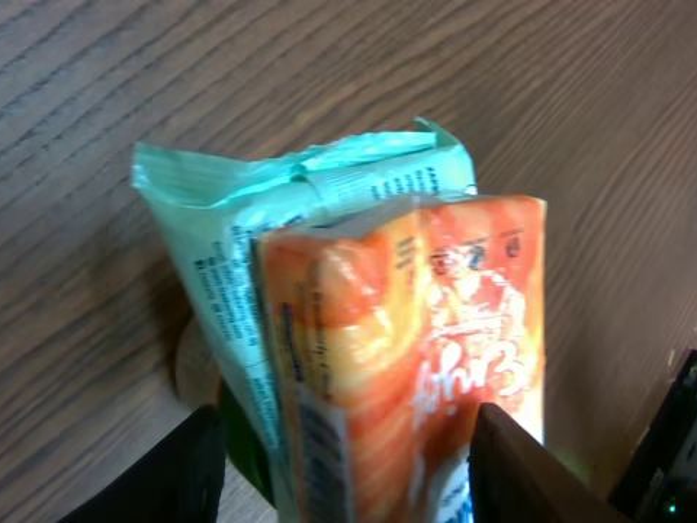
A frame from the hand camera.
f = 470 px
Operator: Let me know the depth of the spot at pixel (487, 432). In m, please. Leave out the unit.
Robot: 0.079
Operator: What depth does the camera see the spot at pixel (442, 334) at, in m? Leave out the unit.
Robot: 0.086
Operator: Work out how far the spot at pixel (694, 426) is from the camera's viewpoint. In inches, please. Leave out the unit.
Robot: 14.9
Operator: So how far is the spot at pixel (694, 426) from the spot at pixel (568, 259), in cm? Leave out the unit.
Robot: 19.1
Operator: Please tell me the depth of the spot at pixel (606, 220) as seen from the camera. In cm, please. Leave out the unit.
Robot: 34.9
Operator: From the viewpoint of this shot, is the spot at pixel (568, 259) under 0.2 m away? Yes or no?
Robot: no
